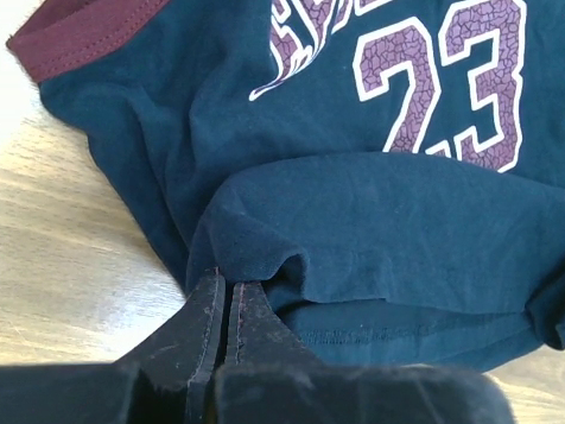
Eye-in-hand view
### Looking at this photo, what's the depth of the spot at (108,130), in inches? Roughly is fine.
The distance between the lens and the spot at (108,130) is 7 inches.

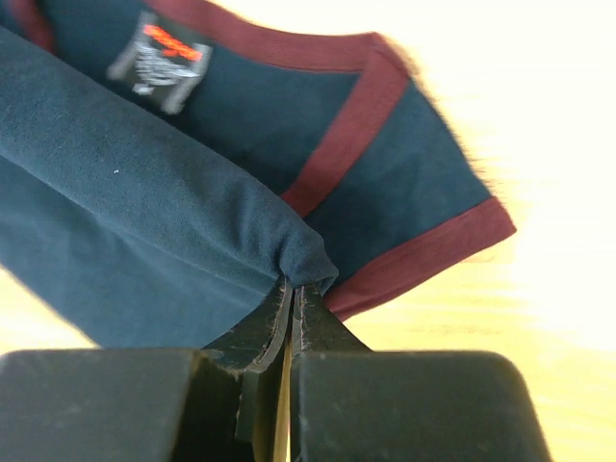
### Looking at this photo, what's the depth of the spot at (229,205), in inches? Roughly is fine.
The distance between the lens and the spot at (229,205) is 6 inches.

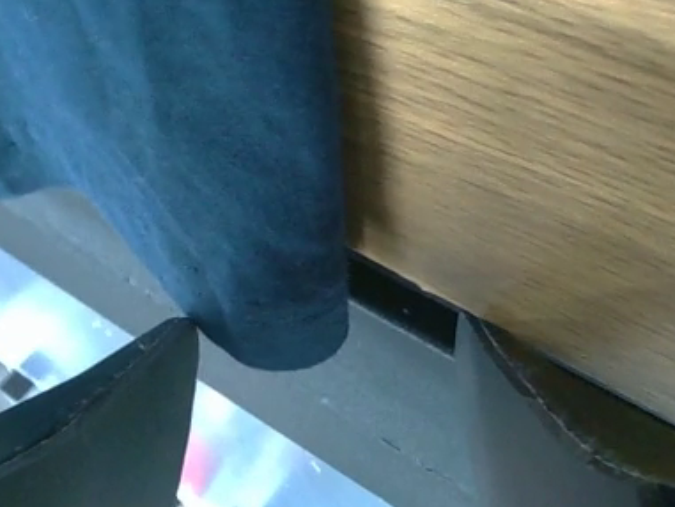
### Looking at this photo, what's the depth of the spot at (296,174), in inches? Roughly is fine.
The distance between the lens and the spot at (296,174) is 4 inches.

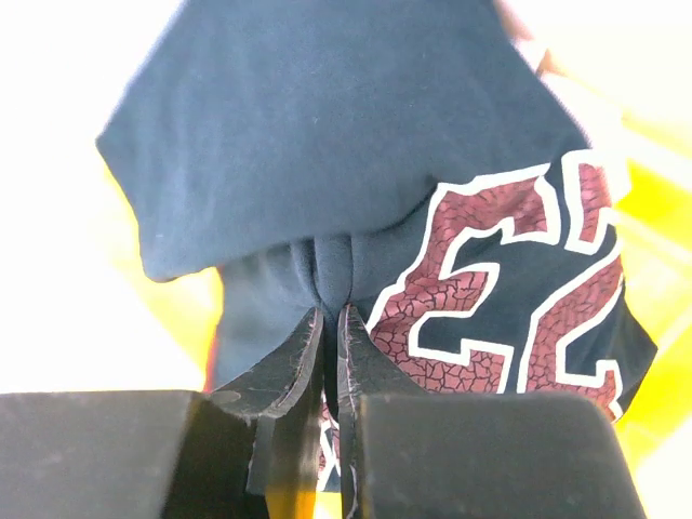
### Looking at this photo, what's the depth of the spot at (675,177), in inches? Roughly is fine.
The distance between the lens and the spot at (675,177) is 8 inches.

